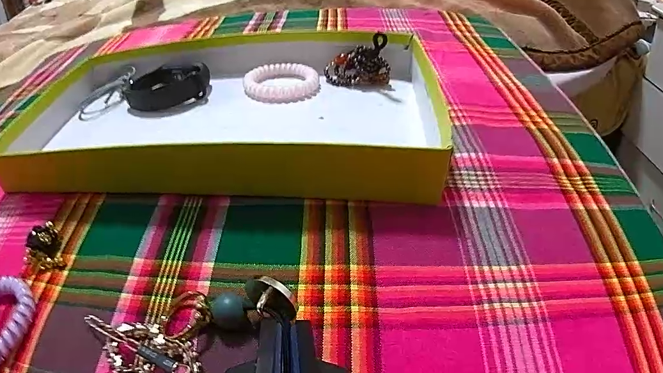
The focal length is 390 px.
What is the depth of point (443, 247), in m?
0.162
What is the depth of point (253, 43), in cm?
28.1
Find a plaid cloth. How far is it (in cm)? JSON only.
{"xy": [530, 311], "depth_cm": 13.5}
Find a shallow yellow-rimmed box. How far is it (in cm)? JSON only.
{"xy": [143, 155], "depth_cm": 18.4}
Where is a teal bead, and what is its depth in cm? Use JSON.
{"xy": [228, 308], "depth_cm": 14.2}
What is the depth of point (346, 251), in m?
0.167
